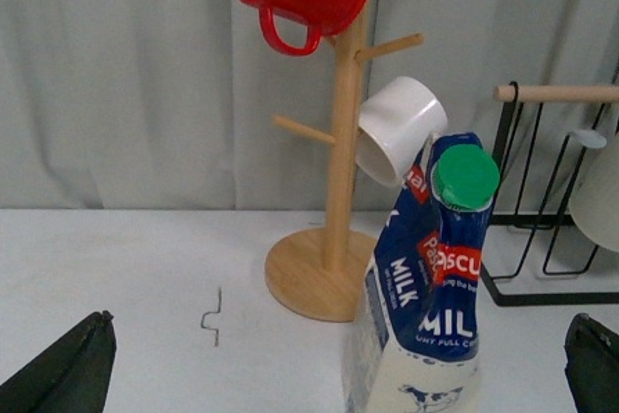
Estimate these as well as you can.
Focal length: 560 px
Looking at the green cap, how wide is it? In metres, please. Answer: 0.031
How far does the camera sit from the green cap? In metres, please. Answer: 0.259
